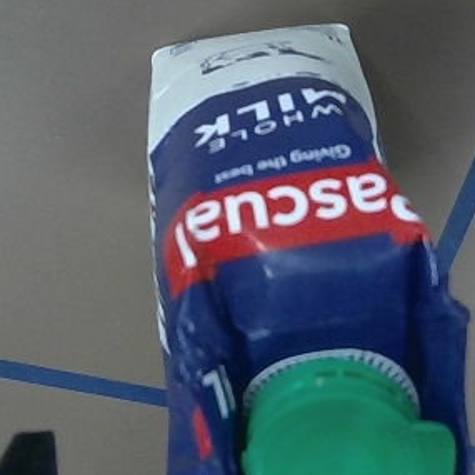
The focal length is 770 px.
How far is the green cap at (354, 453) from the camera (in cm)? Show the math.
True size ≈ 3.5 cm
Edge pixels: (248, 439), (454, 468)
Size in the image = sqrt((454 - 248)^2 + (468 - 439)^2) = 208 px
Depth = focal length * true size / size in the image = 770 * 3.5 / 208 = 13.0 cm
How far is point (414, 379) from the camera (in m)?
0.14
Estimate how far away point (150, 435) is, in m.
0.37
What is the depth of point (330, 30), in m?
0.28
